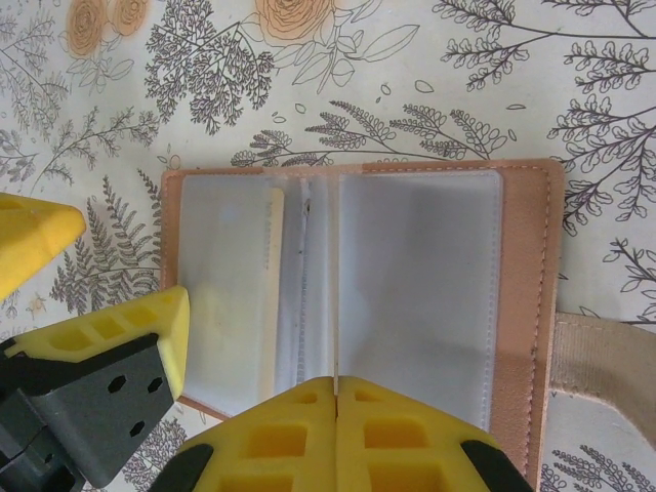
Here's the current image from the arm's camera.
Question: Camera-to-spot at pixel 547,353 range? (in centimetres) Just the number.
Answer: 10.8

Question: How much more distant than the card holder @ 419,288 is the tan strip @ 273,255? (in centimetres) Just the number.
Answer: 2.6

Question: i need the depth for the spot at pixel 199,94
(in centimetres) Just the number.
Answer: 17.9

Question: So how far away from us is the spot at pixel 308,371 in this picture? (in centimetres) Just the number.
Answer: 15.0

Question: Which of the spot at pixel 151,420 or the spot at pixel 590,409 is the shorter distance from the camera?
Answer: spot at pixel 590,409

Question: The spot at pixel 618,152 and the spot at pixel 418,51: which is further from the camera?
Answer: spot at pixel 418,51

